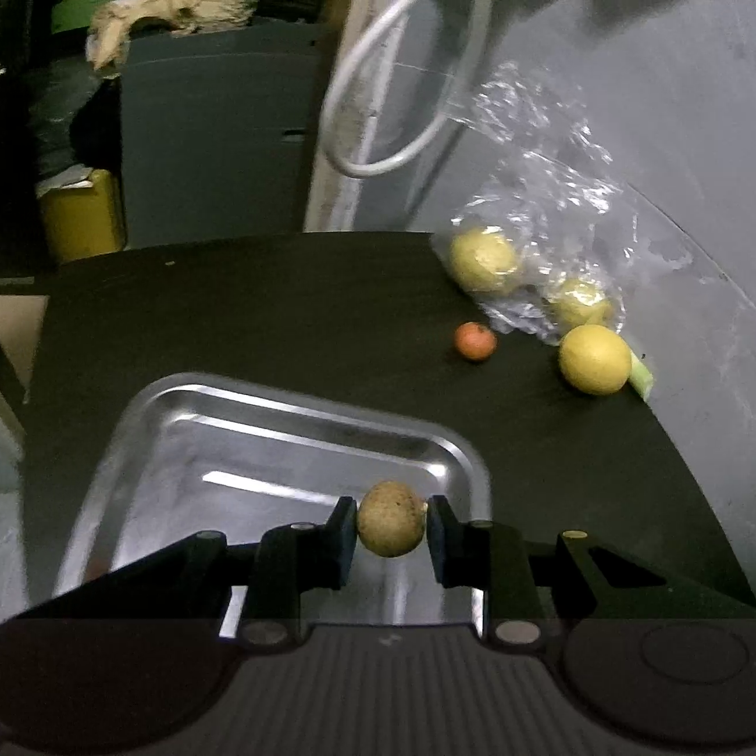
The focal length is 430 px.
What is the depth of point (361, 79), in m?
0.473
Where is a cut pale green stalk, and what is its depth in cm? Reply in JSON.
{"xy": [641, 379], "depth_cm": 34.4}
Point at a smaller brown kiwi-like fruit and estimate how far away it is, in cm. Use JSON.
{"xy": [389, 521], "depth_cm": 12.6}
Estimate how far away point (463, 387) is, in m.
0.301
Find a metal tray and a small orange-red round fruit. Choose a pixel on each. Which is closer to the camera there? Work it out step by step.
Metal tray: at (205, 452), depth ≈ 22.2 cm
Small orange-red round fruit: at (476, 342), depth ≈ 30.4 cm
Depths: 22.2 < 30.4
Closer: metal tray
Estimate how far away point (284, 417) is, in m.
0.237
